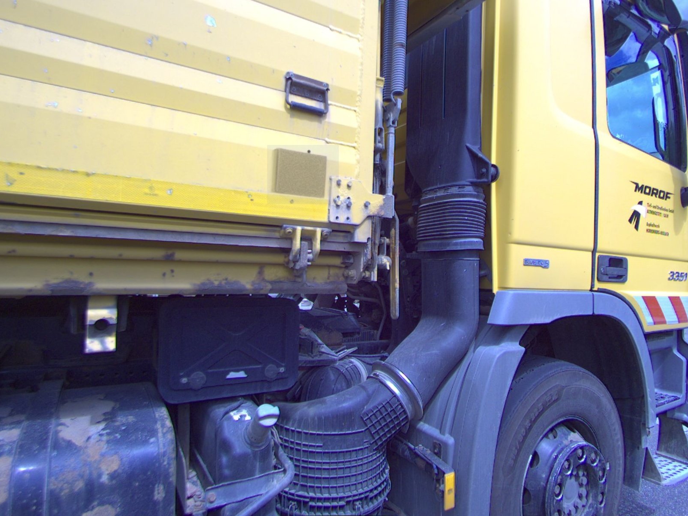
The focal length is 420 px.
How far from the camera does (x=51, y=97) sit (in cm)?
110

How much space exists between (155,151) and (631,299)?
216cm

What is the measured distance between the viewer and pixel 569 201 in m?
1.62

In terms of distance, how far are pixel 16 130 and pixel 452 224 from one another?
1.34 m

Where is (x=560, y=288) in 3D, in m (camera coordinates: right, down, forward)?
(0.86, 0.12, 1.68)

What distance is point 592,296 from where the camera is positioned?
182cm

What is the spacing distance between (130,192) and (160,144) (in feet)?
0.55

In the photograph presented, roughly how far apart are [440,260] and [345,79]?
89 centimetres

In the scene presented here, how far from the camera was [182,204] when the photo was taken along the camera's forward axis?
4.33 feet

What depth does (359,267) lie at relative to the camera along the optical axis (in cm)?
267

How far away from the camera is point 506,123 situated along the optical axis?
59.5 inches

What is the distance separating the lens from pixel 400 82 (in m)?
1.15

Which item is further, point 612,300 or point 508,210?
point 612,300

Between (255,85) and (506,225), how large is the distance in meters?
0.93

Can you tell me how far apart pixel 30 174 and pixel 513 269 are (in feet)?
5.11

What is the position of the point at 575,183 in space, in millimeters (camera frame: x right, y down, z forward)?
(916, -283, 1674)

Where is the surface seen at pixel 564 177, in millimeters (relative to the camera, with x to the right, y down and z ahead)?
(820, -287, 1569)

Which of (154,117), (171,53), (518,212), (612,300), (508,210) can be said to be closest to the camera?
(171,53)

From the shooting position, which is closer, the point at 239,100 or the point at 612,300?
the point at 239,100

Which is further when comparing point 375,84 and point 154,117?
point 154,117

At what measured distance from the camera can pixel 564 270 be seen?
1.63 m

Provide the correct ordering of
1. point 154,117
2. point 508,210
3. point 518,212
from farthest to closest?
point 508,210 > point 518,212 > point 154,117

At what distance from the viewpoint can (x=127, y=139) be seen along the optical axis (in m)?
1.24
